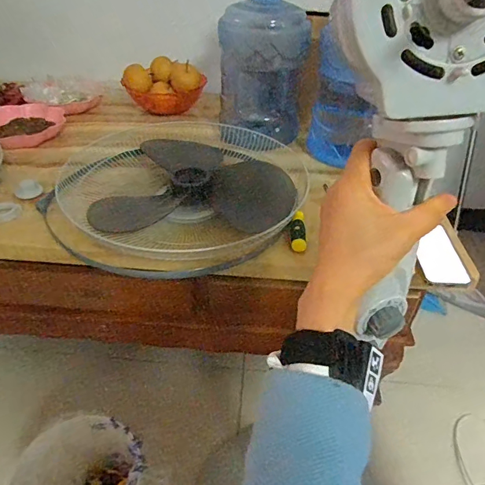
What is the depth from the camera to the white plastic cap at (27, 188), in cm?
78.3
